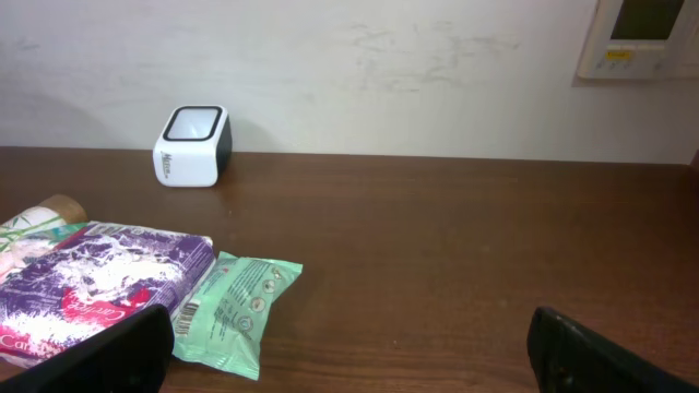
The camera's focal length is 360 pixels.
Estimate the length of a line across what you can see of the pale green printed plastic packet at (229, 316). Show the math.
True size ≈ 9.8 cm
Edges: (210, 365), (253, 258)
Apparent size = √((253 − 210)² + (365 − 258)²) = 115 px
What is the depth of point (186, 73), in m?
0.572
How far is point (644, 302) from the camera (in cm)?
33.3
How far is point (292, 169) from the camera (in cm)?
57.4
